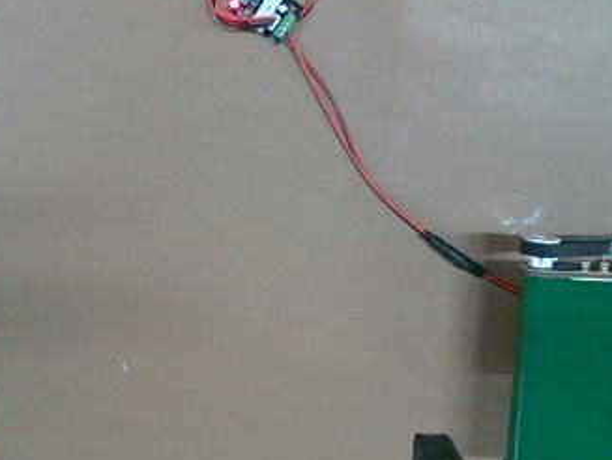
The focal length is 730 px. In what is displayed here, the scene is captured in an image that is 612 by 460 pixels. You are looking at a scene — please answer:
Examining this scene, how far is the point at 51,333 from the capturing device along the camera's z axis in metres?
0.584

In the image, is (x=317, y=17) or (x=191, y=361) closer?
(x=317, y=17)

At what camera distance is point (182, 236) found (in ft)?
1.897

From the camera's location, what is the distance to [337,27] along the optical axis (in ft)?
1.831

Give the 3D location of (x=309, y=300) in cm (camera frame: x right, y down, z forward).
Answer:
(0.2, 5.6, 59.6)

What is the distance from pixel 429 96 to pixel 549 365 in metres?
0.220

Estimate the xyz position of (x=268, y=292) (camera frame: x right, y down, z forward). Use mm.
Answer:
(-31, 50, 592)

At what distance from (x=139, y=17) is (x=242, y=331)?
264mm

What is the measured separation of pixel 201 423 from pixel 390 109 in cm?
30.0

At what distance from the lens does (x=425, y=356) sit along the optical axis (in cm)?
61.3

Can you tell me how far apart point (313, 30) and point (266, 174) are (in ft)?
0.388

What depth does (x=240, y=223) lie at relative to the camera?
1.904ft

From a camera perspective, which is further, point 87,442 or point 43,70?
point 87,442

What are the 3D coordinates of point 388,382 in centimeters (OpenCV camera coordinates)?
(6.6, 12.5, 61.4)

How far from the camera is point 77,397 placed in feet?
1.954

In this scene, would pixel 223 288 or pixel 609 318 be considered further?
pixel 223 288

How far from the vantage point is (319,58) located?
1.842 ft

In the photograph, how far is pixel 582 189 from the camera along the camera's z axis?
1.962ft

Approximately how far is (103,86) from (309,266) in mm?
217

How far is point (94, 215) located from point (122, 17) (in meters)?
0.158

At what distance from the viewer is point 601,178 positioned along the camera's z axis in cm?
59.8
